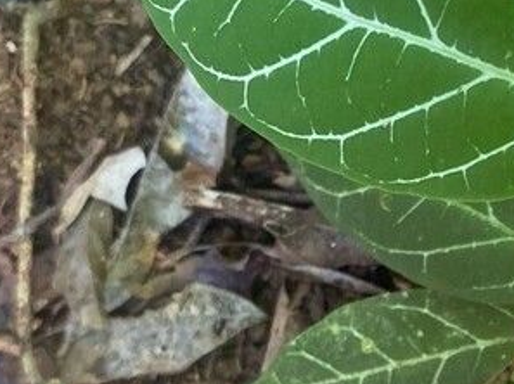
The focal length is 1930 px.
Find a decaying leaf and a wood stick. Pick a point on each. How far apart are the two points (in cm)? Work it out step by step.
Decaying leaf: at (167, 184), depth ≈ 43.3 cm
Wood stick: at (23, 225), depth ≈ 43.4 cm
Gap across the image ≈ 3.4 cm
Depth gap = 43.4 - 43.3 = 0.1 cm
Distance = √(gap across the image² + depth gap²) = √(3.4² + 0.1²) = 3.4 cm
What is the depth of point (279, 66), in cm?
32.7
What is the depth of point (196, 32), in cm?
32.5
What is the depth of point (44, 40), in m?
0.436
